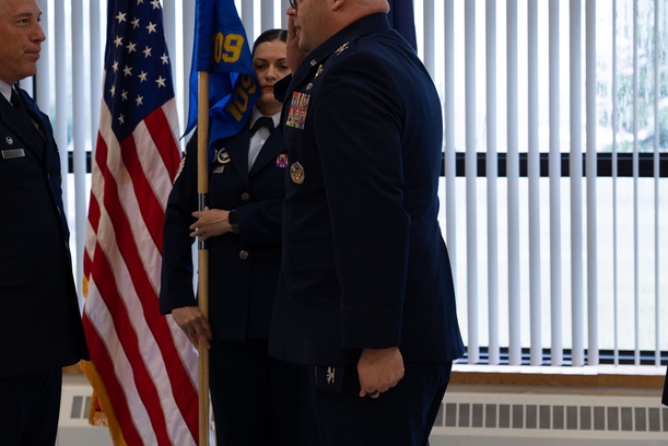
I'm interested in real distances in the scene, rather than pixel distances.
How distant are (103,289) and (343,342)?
58.2 inches

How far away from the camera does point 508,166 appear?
4180mm

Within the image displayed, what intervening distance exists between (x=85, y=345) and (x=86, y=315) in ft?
1.76

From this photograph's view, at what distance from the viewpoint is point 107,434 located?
4.30 metres

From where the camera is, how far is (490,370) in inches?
166

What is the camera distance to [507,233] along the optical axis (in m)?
4.21

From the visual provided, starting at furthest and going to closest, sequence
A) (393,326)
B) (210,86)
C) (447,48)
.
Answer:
(447,48) > (210,86) > (393,326)

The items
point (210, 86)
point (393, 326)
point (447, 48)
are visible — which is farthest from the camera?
point (447, 48)

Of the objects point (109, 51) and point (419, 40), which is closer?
point (109, 51)

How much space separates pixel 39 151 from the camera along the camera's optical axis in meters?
2.72

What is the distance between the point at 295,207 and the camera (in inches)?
88.2

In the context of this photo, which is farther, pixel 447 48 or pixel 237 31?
pixel 447 48

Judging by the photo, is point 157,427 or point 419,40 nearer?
point 157,427

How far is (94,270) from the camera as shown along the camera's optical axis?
3.35 m

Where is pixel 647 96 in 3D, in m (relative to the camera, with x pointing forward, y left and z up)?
(4.11, -1.17, 0.47)

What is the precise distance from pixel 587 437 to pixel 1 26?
260 cm

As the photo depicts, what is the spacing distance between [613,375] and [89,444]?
2.03 m

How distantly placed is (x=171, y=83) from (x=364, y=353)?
1587mm

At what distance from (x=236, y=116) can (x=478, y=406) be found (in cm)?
168

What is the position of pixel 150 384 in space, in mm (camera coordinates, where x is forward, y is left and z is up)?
(3401, 565, -495)

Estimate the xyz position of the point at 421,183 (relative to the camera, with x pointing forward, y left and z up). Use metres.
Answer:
(2.22, -0.18, 0.08)

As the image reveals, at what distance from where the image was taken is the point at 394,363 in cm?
211

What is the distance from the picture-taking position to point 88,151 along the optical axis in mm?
4455
